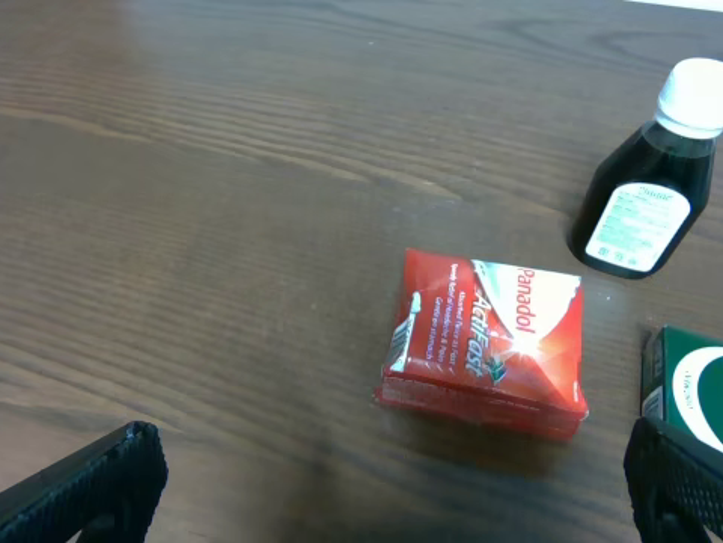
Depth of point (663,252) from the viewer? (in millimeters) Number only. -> 245
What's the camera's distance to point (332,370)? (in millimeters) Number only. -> 235
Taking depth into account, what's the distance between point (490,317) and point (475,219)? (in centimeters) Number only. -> 10.1
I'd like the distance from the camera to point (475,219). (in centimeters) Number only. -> 29.6
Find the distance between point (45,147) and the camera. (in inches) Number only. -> 13.7
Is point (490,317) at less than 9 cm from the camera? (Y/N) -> N
